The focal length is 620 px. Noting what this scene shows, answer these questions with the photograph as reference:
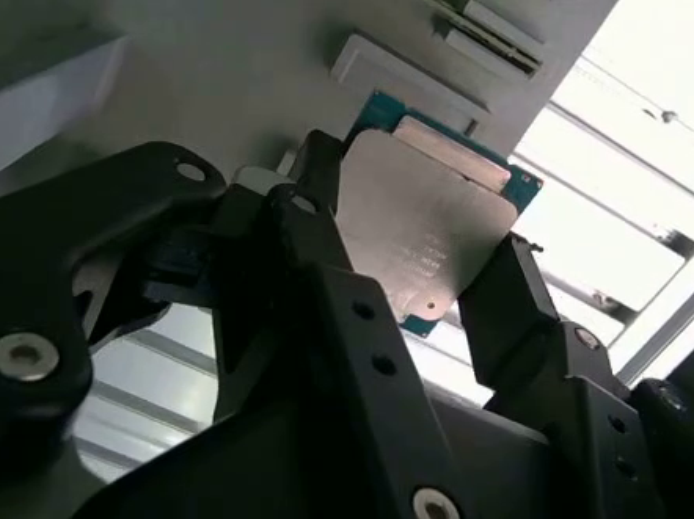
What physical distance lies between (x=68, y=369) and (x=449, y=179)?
0.092m

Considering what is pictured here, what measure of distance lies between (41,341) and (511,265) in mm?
100

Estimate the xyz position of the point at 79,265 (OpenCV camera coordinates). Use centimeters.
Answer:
(-3.4, 0.1, 8.0)

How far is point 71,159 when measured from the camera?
24.0cm

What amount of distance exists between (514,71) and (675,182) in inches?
3.87

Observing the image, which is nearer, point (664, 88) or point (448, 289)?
point (448, 289)

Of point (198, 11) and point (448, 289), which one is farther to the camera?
point (198, 11)

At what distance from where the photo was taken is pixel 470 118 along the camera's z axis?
217 mm

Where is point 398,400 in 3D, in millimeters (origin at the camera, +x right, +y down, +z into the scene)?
(6, 17, 73)

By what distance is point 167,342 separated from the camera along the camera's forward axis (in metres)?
0.289

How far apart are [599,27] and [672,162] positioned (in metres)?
0.068

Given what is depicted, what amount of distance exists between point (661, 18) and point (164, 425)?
28.3 centimetres

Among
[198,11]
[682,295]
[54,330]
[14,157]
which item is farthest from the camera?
[682,295]

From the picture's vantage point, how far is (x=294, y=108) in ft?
0.747

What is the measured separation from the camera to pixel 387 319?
0.087 metres

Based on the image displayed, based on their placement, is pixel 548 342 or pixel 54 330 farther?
pixel 548 342

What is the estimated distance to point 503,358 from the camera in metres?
0.129

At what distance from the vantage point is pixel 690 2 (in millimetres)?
213

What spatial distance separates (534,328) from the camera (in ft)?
0.409

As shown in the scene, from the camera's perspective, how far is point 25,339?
6.5cm

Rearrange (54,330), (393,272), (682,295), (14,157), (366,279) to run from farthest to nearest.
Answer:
(682,295) > (14,157) > (393,272) > (366,279) > (54,330)

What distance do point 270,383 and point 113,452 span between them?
0.270m

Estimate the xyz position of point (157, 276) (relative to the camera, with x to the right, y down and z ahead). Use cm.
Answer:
(-3.1, 0.3, 10.2)
